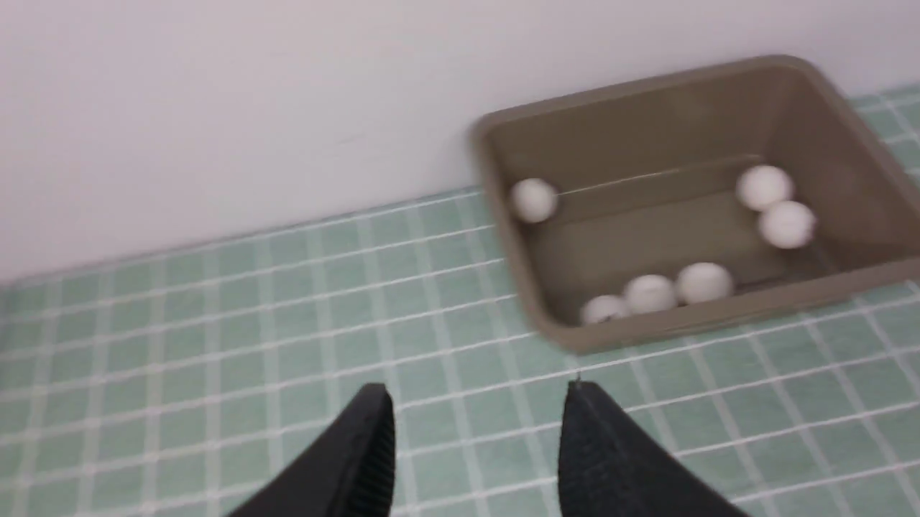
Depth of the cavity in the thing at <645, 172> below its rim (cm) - 8.9 cm
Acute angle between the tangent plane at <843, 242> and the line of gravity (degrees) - 11 degrees
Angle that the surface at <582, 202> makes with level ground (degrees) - 1 degree
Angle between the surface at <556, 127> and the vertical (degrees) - 6 degrees
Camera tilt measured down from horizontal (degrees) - 58 degrees
